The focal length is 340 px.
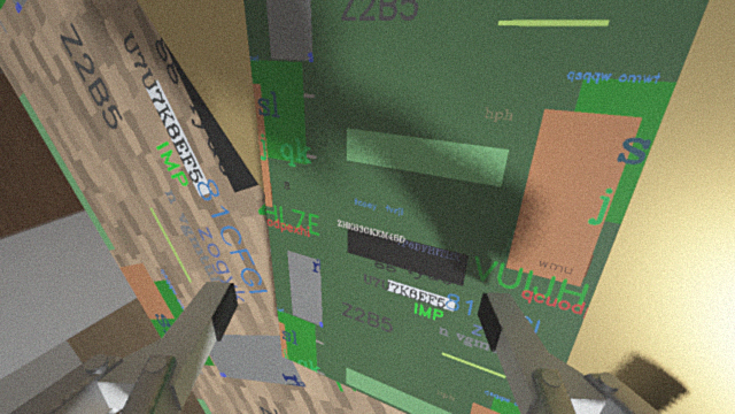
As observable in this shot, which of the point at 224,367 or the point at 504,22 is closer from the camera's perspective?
the point at 504,22

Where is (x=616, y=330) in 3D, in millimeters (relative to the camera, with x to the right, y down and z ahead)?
(98, 49, 134)

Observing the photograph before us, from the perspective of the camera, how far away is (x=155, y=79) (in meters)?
0.193

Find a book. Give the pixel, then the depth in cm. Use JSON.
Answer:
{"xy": [449, 175], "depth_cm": 12.1}

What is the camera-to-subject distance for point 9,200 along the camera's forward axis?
1214 mm

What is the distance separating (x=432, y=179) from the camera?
12.4cm

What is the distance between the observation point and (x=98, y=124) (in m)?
0.235

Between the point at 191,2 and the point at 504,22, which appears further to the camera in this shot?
the point at 191,2

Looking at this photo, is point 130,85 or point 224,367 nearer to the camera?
point 130,85

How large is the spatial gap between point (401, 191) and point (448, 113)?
0.112 feet

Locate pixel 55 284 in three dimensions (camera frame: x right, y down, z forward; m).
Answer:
(-1.349, 0.335, 1.461)

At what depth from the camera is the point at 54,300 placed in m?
1.448

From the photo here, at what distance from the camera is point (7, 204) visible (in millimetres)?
1207

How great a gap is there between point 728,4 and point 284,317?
0.213 m

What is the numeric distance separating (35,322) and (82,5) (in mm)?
1789

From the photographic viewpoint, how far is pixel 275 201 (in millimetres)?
163

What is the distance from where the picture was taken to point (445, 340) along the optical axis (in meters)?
0.150

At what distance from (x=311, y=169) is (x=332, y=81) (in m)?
0.038
